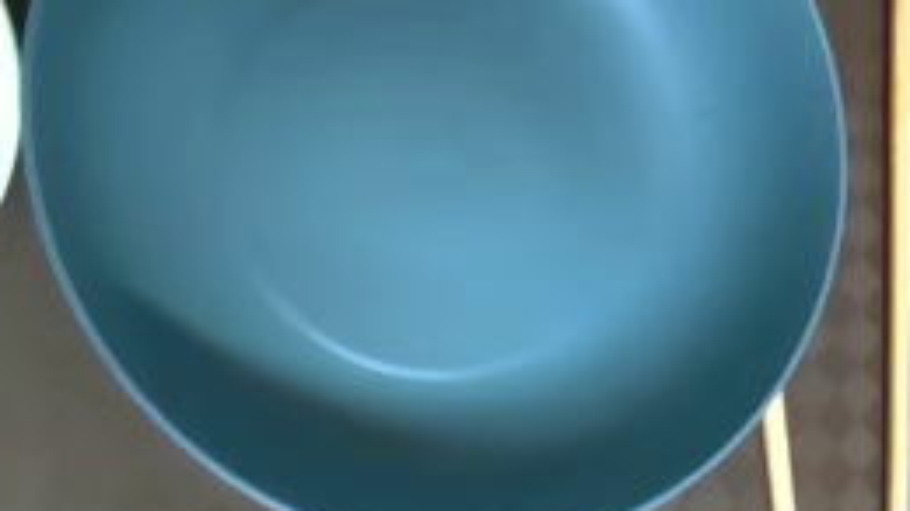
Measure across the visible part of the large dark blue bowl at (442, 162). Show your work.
Physical size ≈ 19.8 cm
Edge pixels: (29, 136), (841, 136)
Size in the image = 841 - 29 = 812 px
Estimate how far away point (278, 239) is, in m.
0.296
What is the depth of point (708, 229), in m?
0.325
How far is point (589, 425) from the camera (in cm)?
31.1
